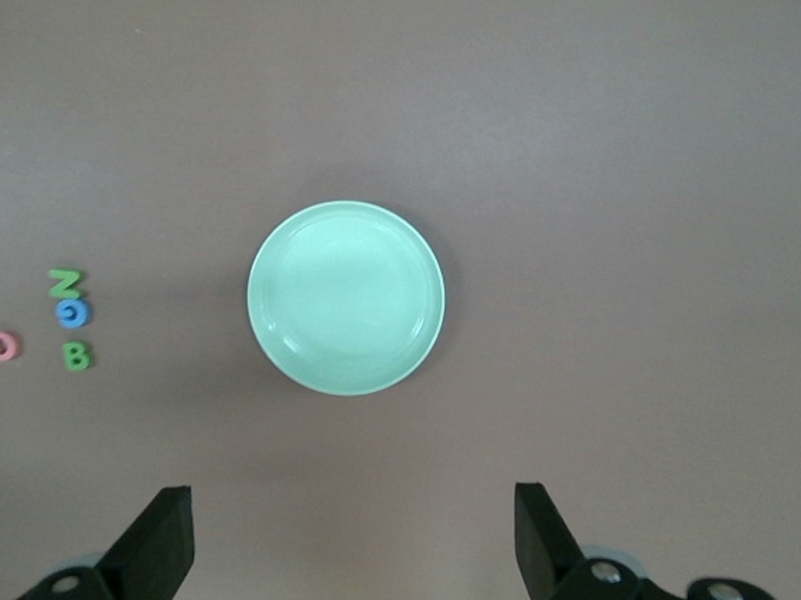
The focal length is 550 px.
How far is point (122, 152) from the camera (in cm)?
55.4
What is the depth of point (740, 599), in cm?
9.2
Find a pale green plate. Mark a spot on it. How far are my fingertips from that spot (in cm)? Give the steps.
Where the fingertips would meet: at (353, 494), depth ≈ 16.4 cm
Pale green plate: at (346, 297), depth ≈ 56.9 cm
Ahead = object depth - fingertip depth = 56.9 - 16.4 = 40.5 cm
Right of the fingertips ≈ -3.4 cm
Down from the fingertips ≈ -5.7 cm
Total distance = sqrt(ahead^2 + right^2 + down^2) = sqrt(40.5^2 + (-3.4)^2 + (-5.7)^2) = 41.0 cm
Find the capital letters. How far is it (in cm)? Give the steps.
Position in the image: (71, 317)
Edges: (55, 314), (91, 314)
Span in pixels = 91 - 55 = 36 px
True span ≈ 3.8 cm
Distance = focal length * true span / span in pixels = 550 * 3.8 / 36 = 58.1 cm
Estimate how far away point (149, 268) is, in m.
0.573
